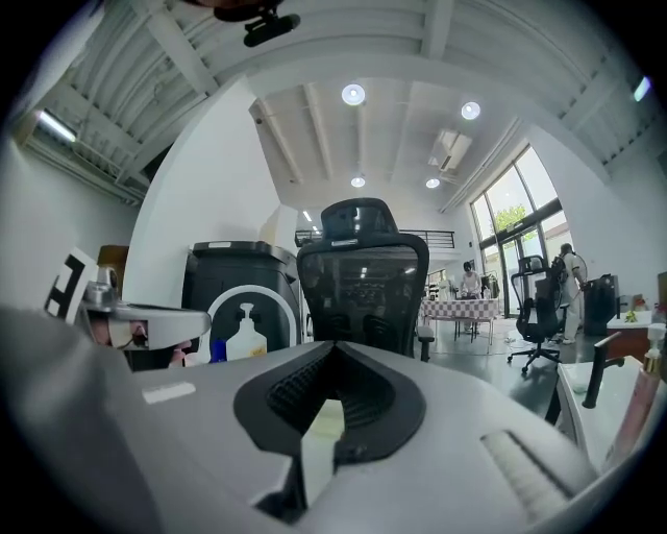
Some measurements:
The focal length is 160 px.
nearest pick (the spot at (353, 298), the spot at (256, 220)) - The spot at (353, 298).
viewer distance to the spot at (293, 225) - 1929 millimeters.
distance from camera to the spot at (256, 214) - 2482 millimeters.
